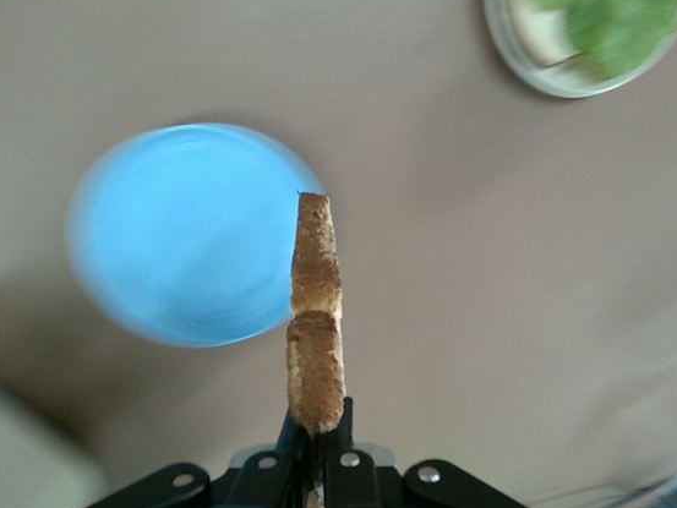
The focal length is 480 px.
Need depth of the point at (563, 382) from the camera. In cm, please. 58.3
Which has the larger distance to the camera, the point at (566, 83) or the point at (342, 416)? point at (566, 83)
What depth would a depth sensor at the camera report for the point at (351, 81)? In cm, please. 40.6
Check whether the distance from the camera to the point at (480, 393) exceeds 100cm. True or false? False
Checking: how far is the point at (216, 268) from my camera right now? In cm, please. 43.5
